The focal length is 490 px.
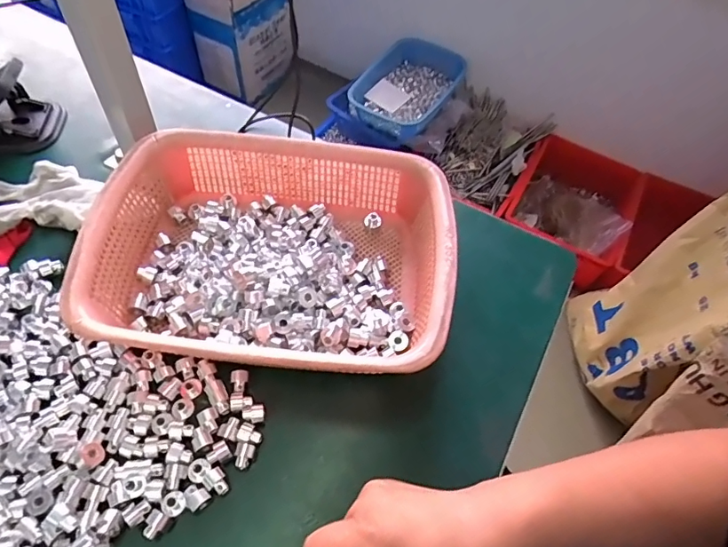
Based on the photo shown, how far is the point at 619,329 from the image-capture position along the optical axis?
3.569 ft

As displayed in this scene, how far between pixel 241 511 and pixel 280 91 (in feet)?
5.161

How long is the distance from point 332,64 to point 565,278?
151.1cm

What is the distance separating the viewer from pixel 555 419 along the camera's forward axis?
1.368 metres

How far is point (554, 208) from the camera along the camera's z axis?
1.373 meters

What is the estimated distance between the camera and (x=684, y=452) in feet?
1.098

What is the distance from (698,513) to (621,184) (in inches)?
46.74

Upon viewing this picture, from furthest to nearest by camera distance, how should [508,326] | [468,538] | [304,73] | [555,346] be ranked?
[304,73]
[555,346]
[508,326]
[468,538]

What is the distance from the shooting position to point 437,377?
17.10 inches

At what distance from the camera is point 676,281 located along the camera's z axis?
101.2 cm

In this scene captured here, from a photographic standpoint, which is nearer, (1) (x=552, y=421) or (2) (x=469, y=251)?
(2) (x=469, y=251)

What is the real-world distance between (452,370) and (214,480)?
0.705ft

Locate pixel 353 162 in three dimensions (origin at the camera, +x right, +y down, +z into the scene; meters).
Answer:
(-0.010, -0.104, 0.461)

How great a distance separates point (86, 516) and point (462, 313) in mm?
341

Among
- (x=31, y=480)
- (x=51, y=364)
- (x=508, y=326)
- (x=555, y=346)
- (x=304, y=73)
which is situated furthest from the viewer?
(x=304, y=73)

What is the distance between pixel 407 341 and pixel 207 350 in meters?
0.162

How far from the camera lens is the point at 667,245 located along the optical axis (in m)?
1.038

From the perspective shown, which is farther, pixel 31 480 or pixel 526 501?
pixel 31 480

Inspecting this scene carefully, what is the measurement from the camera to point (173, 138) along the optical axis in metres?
0.457

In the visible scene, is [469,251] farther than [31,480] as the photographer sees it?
Yes

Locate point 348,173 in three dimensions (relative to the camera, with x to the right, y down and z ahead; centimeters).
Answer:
(-1.5, -9.7, 47.8)

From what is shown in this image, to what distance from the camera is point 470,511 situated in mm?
283

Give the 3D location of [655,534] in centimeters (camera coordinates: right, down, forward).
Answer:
(18.6, 16.6, 31.4)
